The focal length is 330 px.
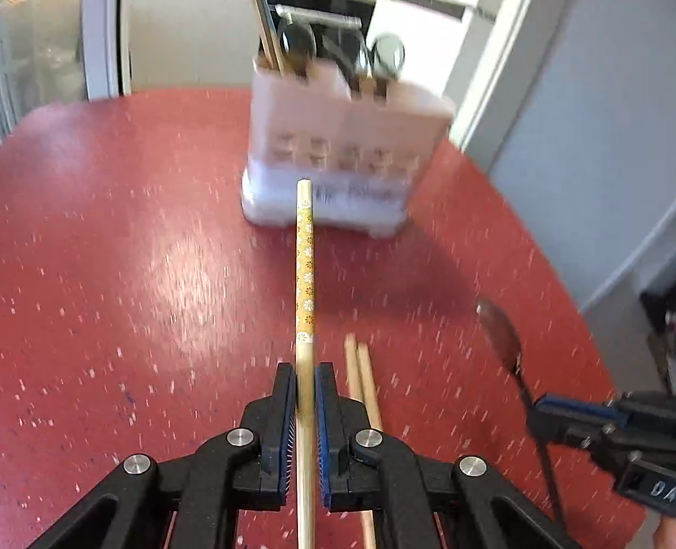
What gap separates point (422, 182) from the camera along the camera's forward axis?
40.0 cm

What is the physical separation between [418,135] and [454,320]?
0.150 metres

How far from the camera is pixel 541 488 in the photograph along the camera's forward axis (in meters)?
0.182

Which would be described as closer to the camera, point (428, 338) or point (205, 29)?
point (428, 338)

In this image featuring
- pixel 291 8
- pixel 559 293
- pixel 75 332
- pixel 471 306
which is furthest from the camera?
pixel 291 8

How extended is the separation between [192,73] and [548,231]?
76.84 inches

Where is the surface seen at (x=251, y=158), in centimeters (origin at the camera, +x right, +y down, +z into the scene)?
(-6.7, -9.3, 24.7)

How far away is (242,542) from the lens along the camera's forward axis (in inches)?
5.04

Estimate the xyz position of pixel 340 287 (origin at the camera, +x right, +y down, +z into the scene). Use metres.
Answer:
(0.002, 0.010, 0.257)

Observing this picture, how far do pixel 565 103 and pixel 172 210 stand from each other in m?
0.647

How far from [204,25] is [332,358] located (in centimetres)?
198.1

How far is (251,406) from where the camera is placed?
0.091 meters

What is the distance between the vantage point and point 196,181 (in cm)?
30.0

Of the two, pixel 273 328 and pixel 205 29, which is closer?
pixel 273 328

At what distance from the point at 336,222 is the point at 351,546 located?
255 mm

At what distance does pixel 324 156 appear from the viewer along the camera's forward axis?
0.240 m

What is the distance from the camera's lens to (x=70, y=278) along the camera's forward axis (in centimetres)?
19.6

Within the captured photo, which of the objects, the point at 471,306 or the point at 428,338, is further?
the point at 471,306

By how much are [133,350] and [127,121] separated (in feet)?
1.159

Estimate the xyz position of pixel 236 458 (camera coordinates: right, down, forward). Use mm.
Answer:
(-23, 44, 68)

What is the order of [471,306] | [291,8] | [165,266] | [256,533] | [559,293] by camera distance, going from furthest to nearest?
1. [291,8]
2. [559,293]
3. [471,306]
4. [165,266]
5. [256,533]

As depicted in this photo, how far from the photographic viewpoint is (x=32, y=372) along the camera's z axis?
14.3cm

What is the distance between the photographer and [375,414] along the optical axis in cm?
19.4
